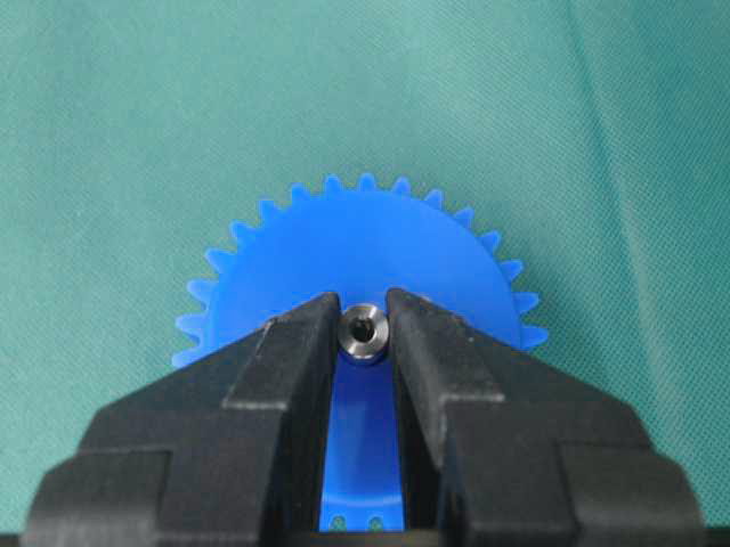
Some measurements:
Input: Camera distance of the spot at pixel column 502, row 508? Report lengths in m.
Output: about 0.074 m
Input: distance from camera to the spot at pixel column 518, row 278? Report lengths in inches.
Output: about 7.4 in
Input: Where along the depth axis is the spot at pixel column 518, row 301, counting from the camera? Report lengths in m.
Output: about 0.176 m
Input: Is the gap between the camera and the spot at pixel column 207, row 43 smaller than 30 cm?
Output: yes
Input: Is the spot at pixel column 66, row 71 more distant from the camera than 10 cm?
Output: yes
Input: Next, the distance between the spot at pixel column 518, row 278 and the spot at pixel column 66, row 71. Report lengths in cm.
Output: about 13.6 cm
